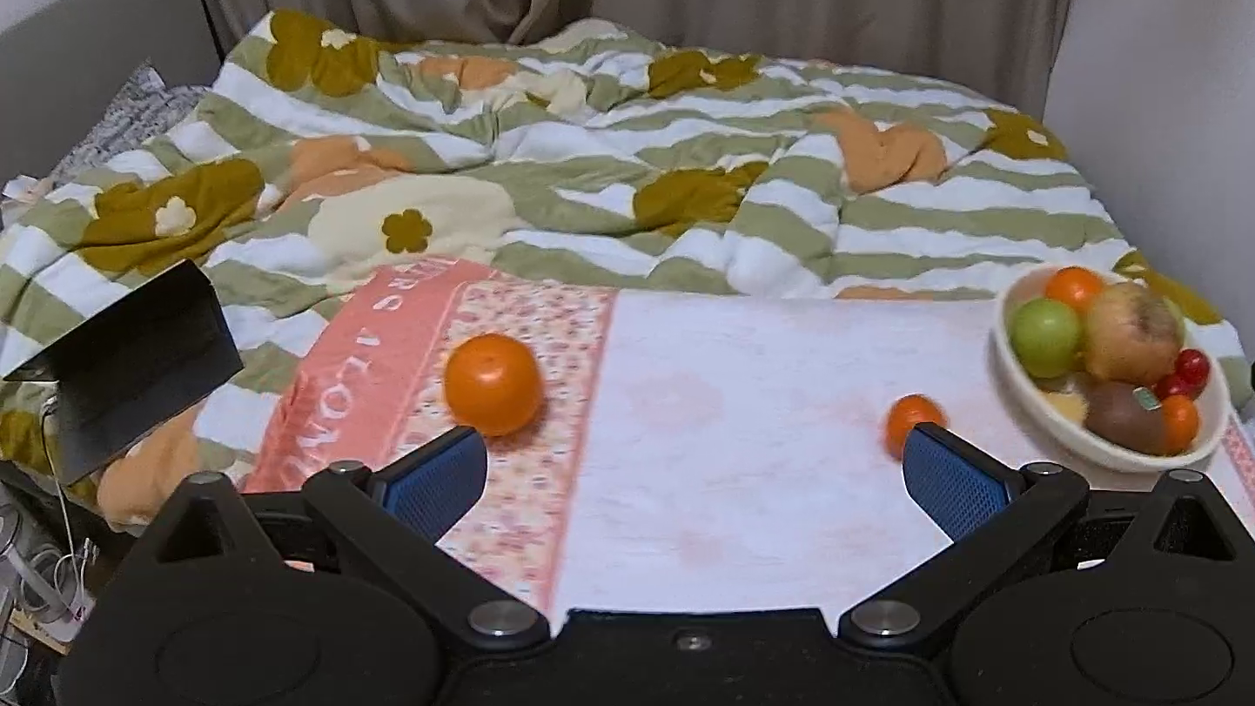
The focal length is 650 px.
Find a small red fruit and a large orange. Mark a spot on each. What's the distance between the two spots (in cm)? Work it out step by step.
Small red fruit: at (1191, 366), depth ≈ 36.7 cm
Large orange: at (490, 374), depth ≈ 33.6 cm
Offset in the image plane ≈ 46.8 cm
Depth offset = 36.7 − 33.6 = 3.1 cm
Distance = √(offset in the image plane² + depth offset²) = √(46.8² + 3.1²) = 46.9 cm
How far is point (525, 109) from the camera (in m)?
0.98
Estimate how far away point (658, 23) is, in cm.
144.0
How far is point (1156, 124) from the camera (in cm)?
95.2
